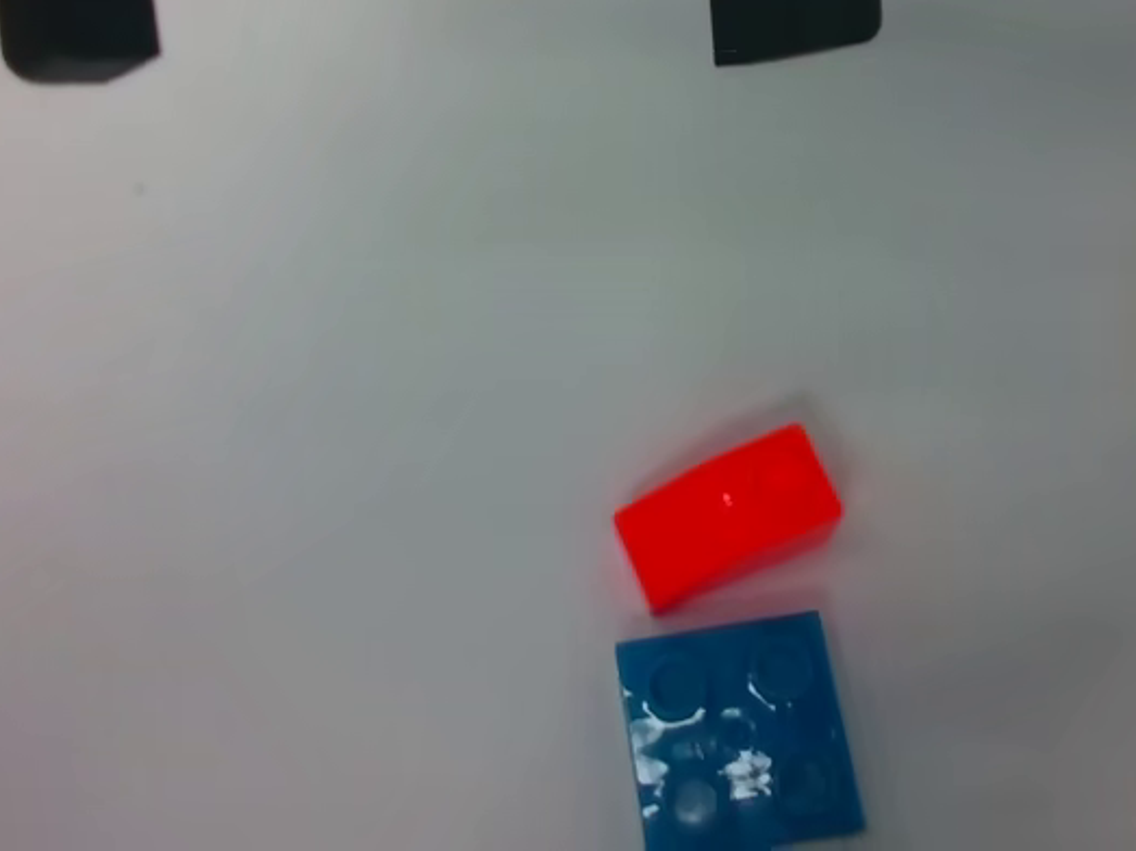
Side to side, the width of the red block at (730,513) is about 0.7 inches.
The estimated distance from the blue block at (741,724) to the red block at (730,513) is 1.2 inches.
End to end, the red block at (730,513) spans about 1.3 inches.
